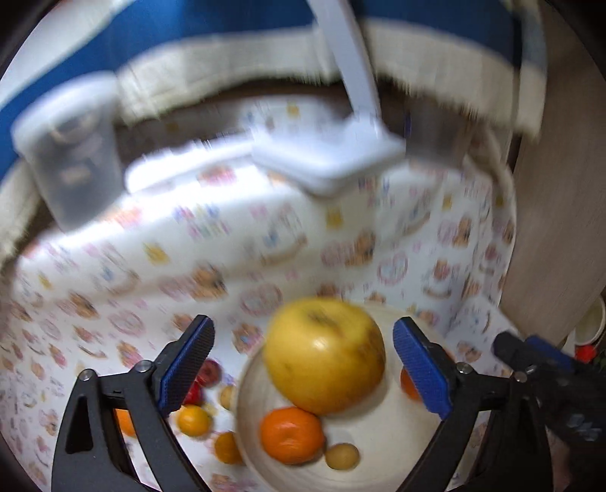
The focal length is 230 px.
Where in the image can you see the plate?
(379,447)

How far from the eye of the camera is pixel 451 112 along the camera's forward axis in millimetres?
160

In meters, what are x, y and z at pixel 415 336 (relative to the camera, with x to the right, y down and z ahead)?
(0.051, 0.037, 0.089)

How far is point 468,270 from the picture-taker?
0.226 metres

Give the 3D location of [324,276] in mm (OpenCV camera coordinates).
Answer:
(20, 21, 201)

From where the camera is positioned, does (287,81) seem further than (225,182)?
Yes

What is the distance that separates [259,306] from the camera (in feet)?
0.643

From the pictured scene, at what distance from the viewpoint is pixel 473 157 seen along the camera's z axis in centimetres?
23.6

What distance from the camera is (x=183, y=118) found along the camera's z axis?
7.49 inches

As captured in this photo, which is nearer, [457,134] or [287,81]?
[457,134]

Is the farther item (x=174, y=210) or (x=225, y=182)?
(x=225, y=182)

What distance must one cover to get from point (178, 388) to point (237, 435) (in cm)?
9.8

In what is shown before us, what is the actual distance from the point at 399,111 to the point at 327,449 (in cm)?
32.3

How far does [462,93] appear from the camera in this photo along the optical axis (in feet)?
0.357

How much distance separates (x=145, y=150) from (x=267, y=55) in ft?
0.526

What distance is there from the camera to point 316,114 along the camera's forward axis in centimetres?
22.6

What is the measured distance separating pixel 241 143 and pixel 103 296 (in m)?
0.178

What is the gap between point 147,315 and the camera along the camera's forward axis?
0.164 meters

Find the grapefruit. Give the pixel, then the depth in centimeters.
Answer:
(325, 354), 12.7 centimeters
